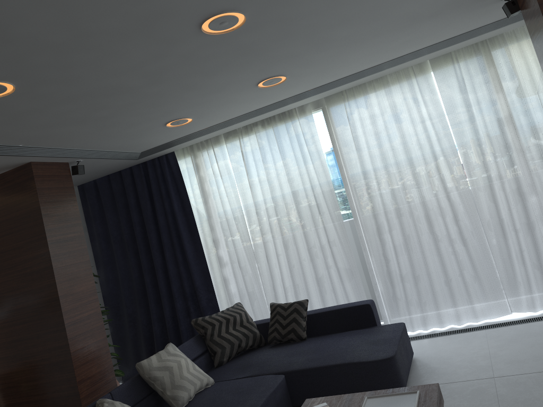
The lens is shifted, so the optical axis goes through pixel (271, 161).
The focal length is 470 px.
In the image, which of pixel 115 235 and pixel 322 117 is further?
pixel 115 235

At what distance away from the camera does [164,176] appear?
579 centimetres

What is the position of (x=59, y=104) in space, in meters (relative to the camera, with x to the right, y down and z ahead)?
(-1.41, -0.38, 3.11)

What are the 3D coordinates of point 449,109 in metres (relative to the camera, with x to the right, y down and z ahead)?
(1.73, -0.51, 4.57)

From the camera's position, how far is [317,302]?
5101 millimetres

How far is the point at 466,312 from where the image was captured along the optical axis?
4.50 meters

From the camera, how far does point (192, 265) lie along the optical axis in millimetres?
5544

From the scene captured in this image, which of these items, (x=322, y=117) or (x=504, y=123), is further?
(x=322, y=117)

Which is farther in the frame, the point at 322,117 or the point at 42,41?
the point at 322,117

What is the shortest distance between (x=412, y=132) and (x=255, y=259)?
2228 mm

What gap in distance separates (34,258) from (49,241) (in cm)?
23

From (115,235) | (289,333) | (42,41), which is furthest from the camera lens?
(115,235)

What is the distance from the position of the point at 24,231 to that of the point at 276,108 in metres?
2.69

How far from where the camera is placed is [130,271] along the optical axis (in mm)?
5889

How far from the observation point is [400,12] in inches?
123

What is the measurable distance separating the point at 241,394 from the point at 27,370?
225 centimetres

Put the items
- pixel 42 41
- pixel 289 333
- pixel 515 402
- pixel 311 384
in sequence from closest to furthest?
pixel 42 41, pixel 515 402, pixel 311 384, pixel 289 333

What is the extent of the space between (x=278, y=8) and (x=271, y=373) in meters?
2.73

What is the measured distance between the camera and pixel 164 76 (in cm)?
311

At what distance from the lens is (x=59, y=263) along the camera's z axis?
14.1 feet

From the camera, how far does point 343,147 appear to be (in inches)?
194

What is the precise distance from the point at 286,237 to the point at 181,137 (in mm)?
1590

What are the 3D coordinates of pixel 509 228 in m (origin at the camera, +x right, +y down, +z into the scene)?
(2.23, 0.63, 4.38)
